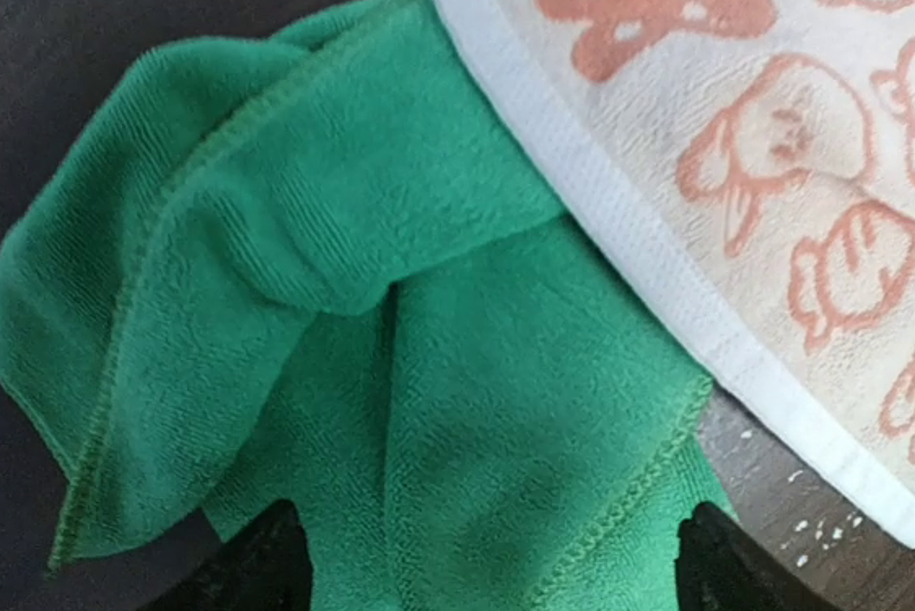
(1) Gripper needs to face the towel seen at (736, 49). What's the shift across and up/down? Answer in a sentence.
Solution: It needs 2.5 inches to the right and 3.3 inches up.
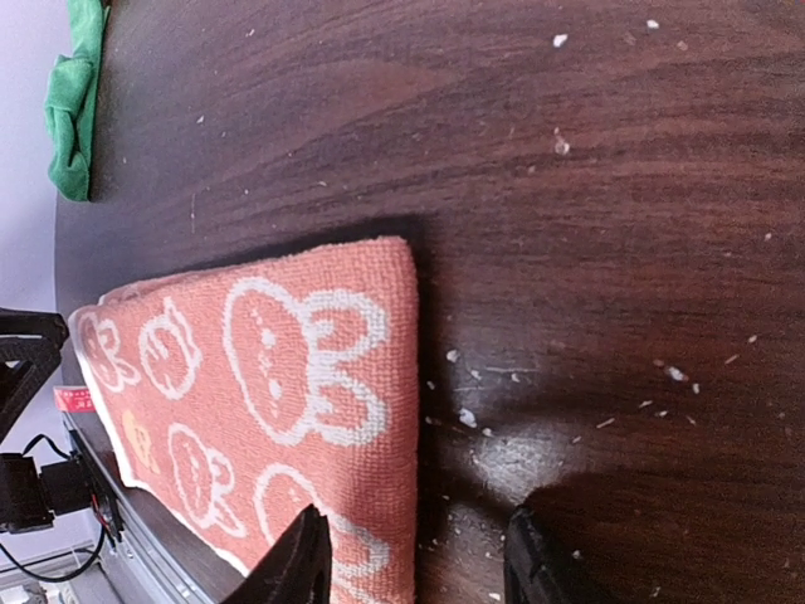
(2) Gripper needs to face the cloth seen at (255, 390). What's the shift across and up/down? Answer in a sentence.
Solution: It needs 1.9 inches to the left and 0.4 inches up.
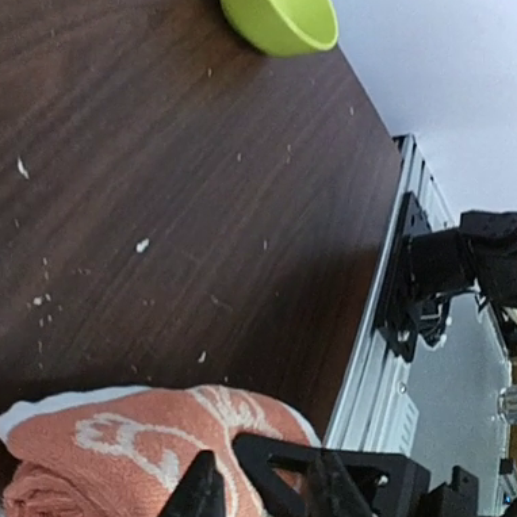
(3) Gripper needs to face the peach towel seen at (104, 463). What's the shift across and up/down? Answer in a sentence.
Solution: It needs 1.9 inches to the left and 1.0 inches down.
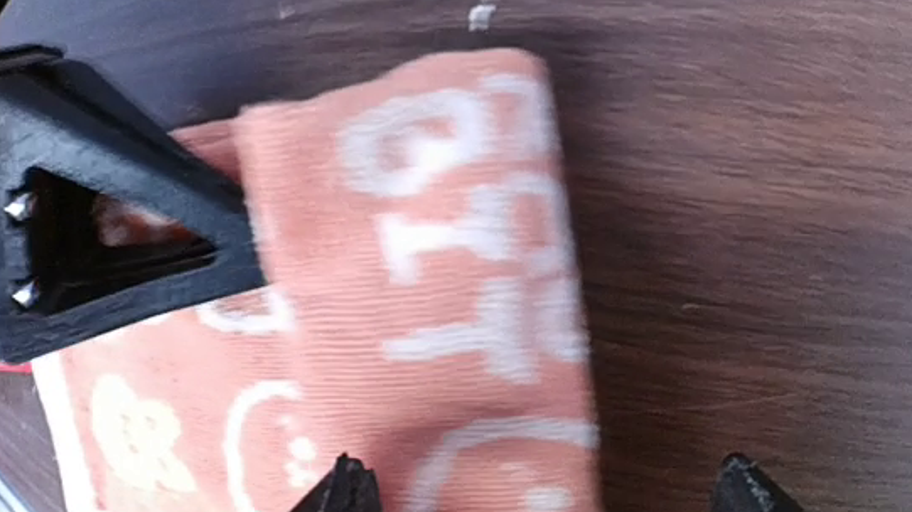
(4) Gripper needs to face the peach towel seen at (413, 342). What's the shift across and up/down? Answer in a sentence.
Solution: It needs 0.9 inches to the left and 0.7 inches up.
